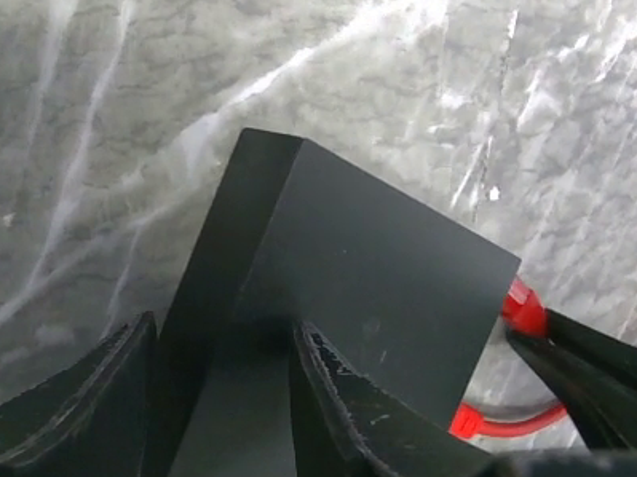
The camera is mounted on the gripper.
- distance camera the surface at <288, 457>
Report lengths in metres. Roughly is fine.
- 0.16 m.
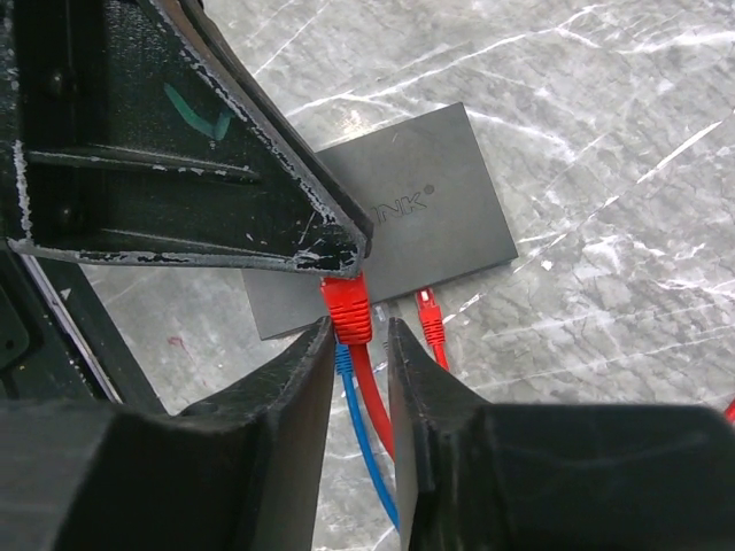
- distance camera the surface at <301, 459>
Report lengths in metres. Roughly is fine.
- 0.09 m.
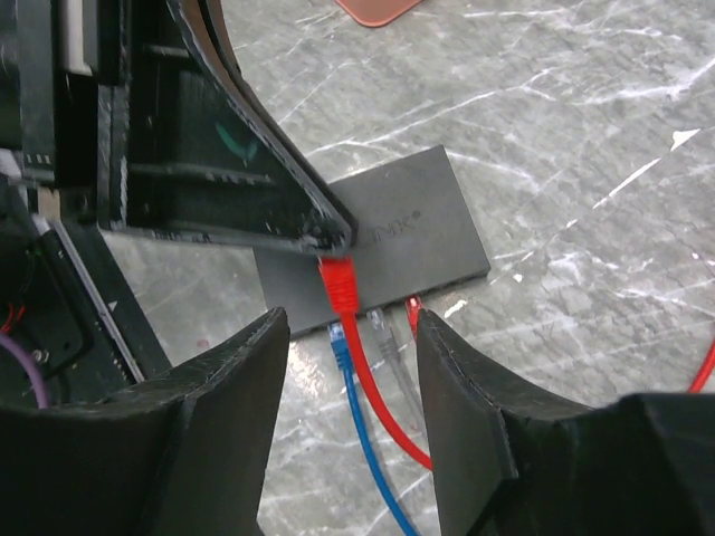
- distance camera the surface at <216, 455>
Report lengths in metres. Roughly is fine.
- 0.08 m.
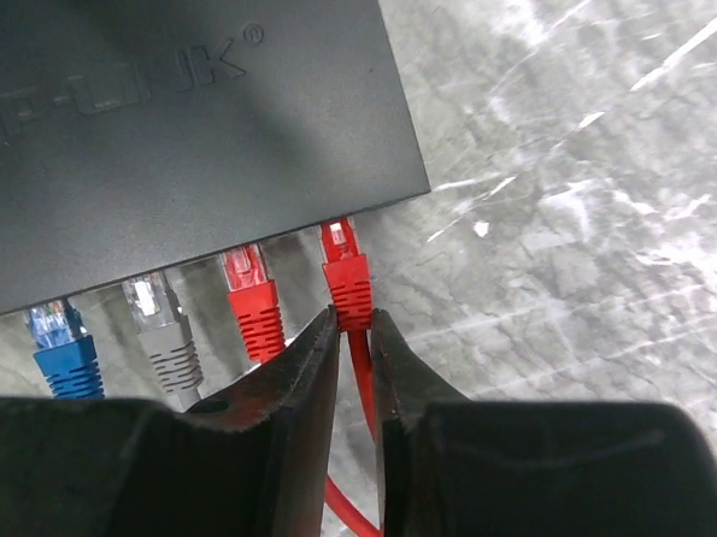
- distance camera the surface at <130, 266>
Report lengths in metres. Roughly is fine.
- 0.14 m.
